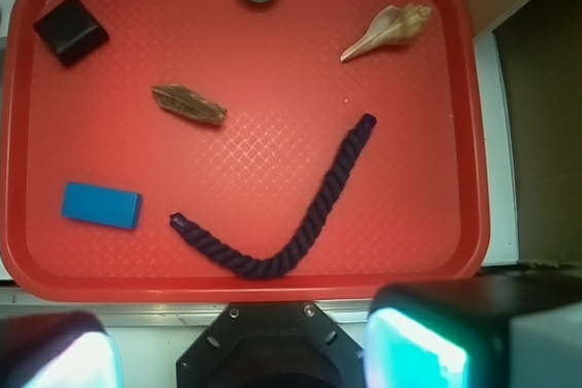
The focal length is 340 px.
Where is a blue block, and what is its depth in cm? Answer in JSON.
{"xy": [101, 204], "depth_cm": 28.5}
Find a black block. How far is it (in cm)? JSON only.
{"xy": [71, 30], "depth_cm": 28.6}
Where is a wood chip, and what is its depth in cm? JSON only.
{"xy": [189, 106], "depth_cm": 29.7}
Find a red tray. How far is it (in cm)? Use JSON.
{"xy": [243, 277], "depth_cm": 29.5}
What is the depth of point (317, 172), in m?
0.307
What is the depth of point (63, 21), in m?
0.287
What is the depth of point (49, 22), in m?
0.287
